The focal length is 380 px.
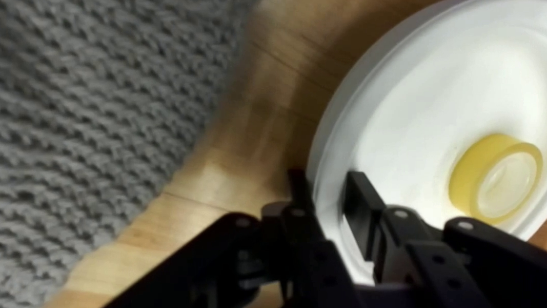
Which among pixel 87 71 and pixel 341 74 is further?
pixel 341 74

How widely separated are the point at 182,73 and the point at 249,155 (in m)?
0.053

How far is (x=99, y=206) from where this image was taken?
0.413 feet

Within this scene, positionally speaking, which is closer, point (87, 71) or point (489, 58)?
point (87, 71)

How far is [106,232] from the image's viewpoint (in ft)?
0.416

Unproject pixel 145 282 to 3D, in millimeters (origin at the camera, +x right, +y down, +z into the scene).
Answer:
(-31, 31, 91)

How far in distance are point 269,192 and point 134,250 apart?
2.51 inches

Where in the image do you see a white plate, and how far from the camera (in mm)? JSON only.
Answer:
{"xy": [408, 125], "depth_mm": 165}

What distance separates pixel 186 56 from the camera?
0.119m

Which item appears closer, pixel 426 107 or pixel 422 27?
pixel 422 27

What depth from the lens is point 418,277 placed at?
0.093 meters

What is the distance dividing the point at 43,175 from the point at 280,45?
0.317ft

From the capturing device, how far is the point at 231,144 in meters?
0.157

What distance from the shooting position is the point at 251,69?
14.8 centimetres

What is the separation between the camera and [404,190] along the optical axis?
17.9cm

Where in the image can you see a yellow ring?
(467, 179)

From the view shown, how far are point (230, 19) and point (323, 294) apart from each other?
0.277 feet

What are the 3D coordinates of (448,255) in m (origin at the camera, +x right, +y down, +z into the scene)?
(0.046, 0.026, 0.099)

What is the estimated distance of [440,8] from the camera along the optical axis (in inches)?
5.56
